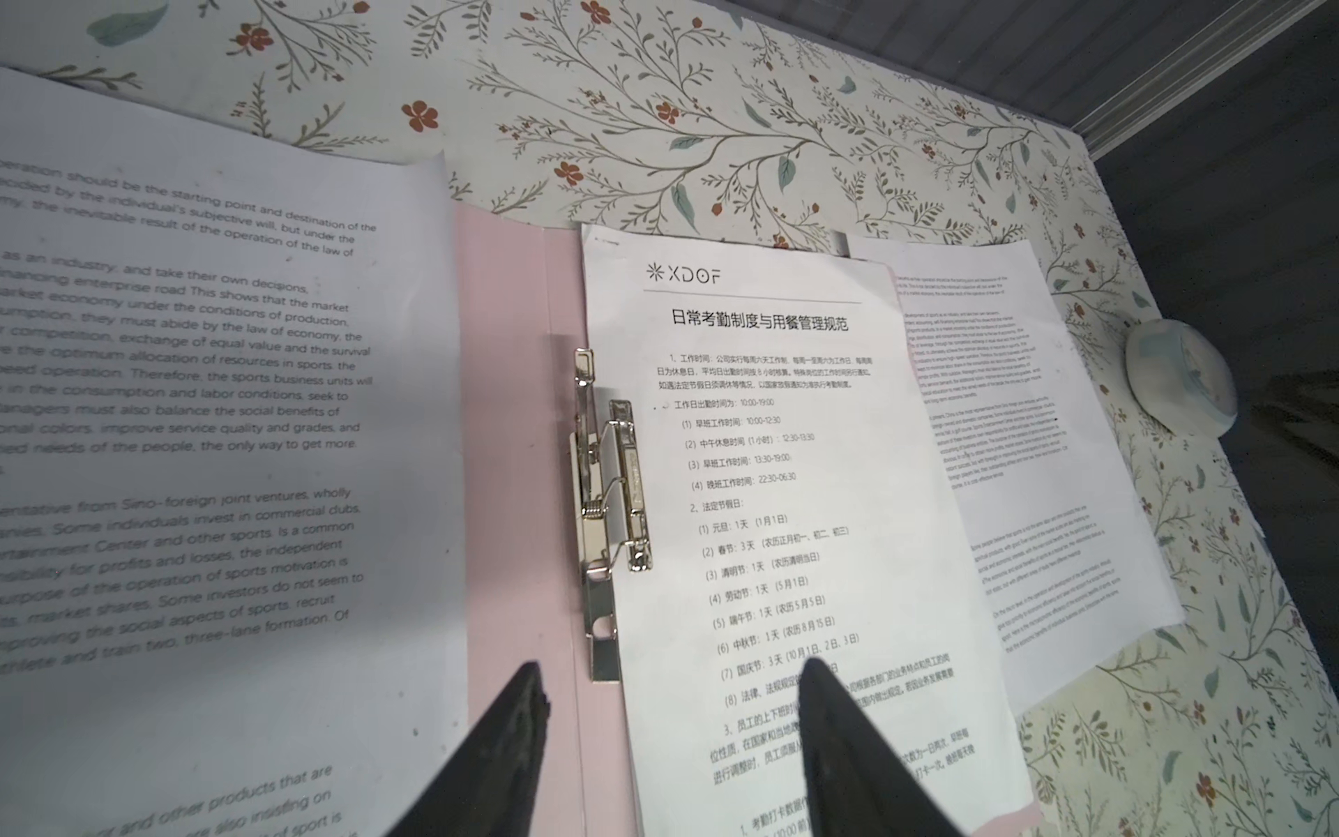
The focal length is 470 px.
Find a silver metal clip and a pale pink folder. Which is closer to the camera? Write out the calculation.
Silver metal clip: pixel (597, 559), depth ≈ 20.0 cm
Pale pink folder: pixel (523, 291), depth ≈ 22.3 cm
Depths: 20.0 < 22.3
Closer: silver metal clip
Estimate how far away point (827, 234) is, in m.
0.330
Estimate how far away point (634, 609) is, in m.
0.200
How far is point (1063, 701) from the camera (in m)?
0.289
